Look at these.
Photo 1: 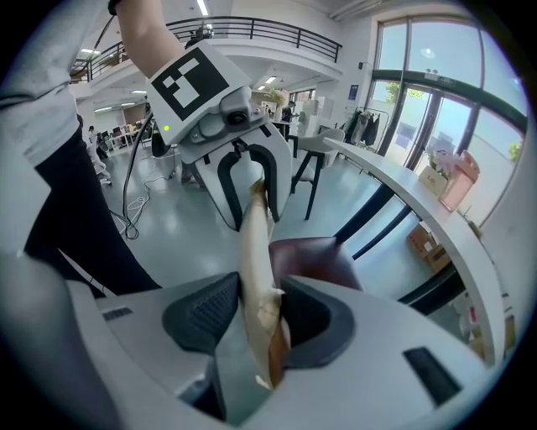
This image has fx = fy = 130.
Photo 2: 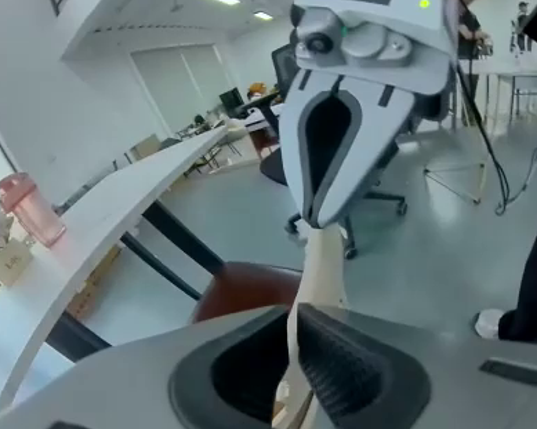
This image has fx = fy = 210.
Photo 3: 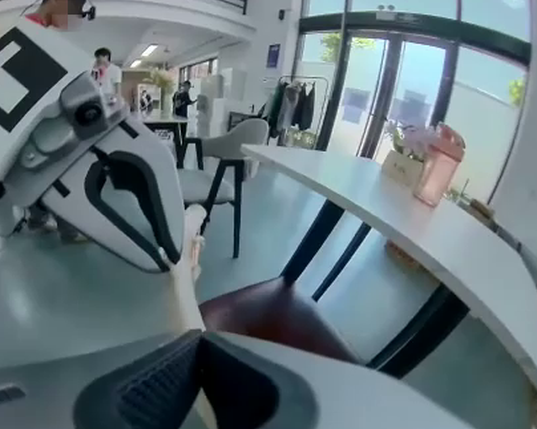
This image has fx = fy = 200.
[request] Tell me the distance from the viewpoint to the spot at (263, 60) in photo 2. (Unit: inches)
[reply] 197.3 inches
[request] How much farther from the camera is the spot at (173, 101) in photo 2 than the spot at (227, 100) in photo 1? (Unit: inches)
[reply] 144.9 inches
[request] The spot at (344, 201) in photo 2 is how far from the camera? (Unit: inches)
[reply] 4.5 inches
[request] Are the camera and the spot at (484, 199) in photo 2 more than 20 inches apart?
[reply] yep
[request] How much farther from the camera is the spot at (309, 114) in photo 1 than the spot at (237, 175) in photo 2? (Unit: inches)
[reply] 57.5 inches
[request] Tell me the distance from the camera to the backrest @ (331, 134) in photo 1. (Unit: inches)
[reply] 35.0 inches
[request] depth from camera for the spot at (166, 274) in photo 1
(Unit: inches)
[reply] 27.2 inches
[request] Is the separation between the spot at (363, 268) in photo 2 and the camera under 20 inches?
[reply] nope
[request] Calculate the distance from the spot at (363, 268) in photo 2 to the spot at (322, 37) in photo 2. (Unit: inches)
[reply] 37.4 inches
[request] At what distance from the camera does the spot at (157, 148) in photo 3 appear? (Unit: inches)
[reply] 5.2 inches
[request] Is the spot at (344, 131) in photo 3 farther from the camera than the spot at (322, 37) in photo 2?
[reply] yep
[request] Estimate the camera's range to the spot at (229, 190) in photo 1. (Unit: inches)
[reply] 5.8 inches
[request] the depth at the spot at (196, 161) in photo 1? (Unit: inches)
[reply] 4.8 inches
